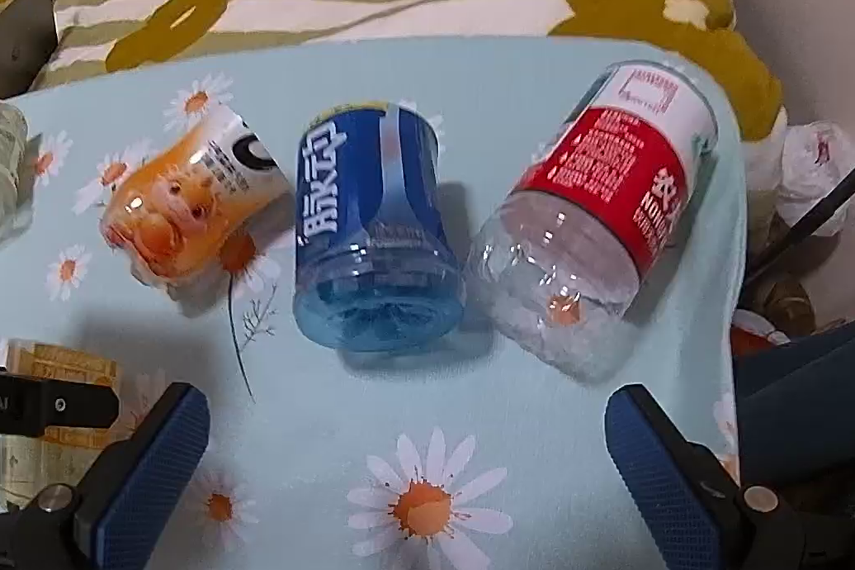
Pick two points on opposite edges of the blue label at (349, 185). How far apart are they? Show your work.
Actual size ≈ 5.6 cm
Opposite edges: (297, 185), (436, 185)
Size in the image = 436 − 297 = 139 px
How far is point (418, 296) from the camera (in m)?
0.170
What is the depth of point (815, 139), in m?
0.493
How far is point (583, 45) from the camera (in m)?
0.283
